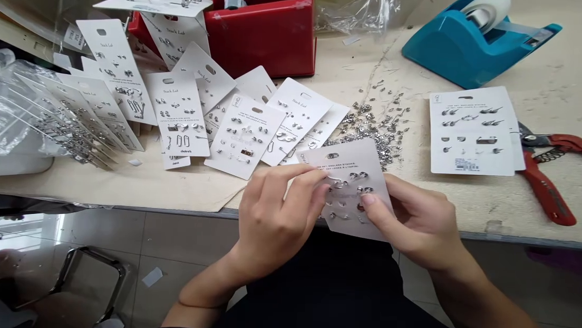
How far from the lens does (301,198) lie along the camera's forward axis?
11.8 centimetres

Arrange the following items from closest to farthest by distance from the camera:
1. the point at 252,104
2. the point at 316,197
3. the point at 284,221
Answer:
the point at 284,221 < the point at 316,197 < the point at 252,104

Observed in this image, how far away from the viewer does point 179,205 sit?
255 millimetres

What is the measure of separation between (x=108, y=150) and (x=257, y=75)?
11.86 inches

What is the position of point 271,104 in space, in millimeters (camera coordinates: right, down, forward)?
(-25, -99, 217)

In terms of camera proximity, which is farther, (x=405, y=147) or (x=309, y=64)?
(x=309, y=64)

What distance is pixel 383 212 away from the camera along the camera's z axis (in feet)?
0.427

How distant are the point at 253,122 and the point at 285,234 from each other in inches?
7.03

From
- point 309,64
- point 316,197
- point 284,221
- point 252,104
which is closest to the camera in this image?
point 284,221

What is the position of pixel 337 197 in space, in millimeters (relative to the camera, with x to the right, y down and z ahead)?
(47, 46, 169)

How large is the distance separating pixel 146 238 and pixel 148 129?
139.0 cm

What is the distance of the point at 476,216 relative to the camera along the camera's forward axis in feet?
0.675

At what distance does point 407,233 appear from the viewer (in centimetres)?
12.1

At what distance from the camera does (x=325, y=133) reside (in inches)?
9.04

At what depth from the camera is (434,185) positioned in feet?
0.716

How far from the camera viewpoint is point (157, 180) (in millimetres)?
265

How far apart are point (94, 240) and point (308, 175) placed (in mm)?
2011

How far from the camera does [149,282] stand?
1.053 meters

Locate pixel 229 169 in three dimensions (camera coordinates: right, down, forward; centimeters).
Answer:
(-9.1, 1.1, 23.9)

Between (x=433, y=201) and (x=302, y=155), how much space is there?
0.110 m

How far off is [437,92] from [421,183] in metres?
0.150
